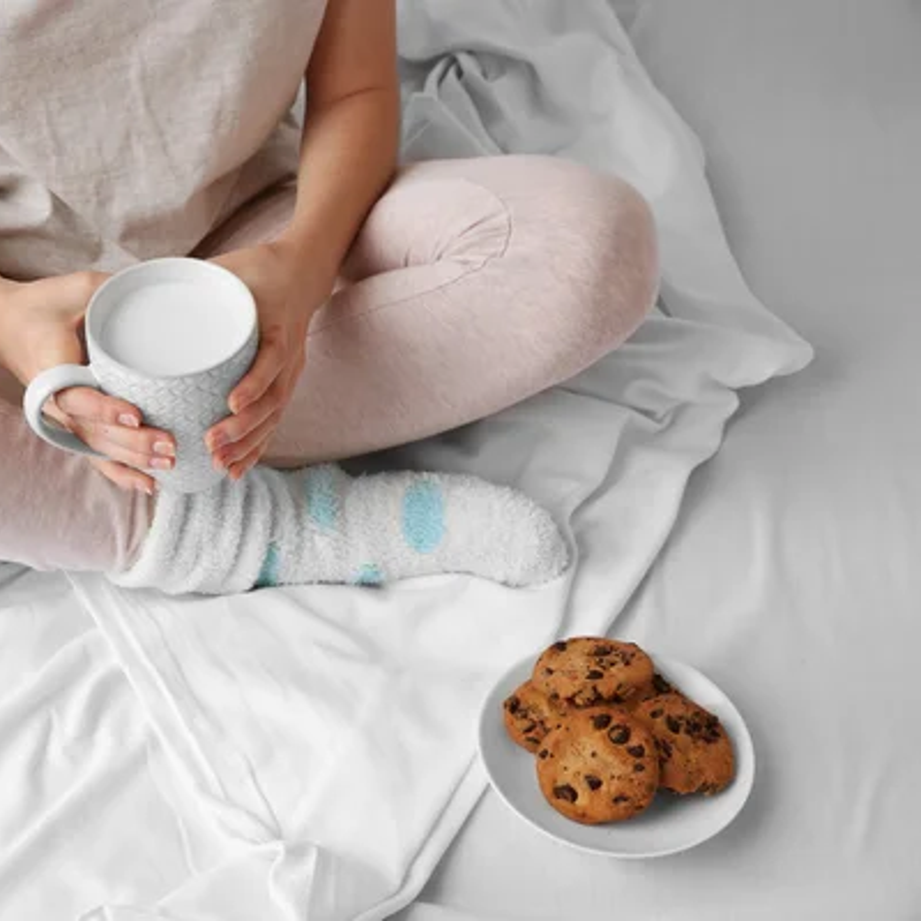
Q: Guess how far the knitted sock located at (346, 530) is from the lens. Tell me briefly.
A: Roughly 4.5 ft.
Q: How far back from the lens is the white ceramic mug located at (162, 358)? Tell me briefly.
A: 3.7 ft from the camera.
Q: what's the gap in depth from the chocolate chip cookie located at (597, 765) to pixel (31, 599)
Tell me briefly.
A: I'd say 0.6 ft.
Q: What distance separates pixel (772, 687) from the camera? Tell me briefly.
A: Somewhere near 4.3 ft.
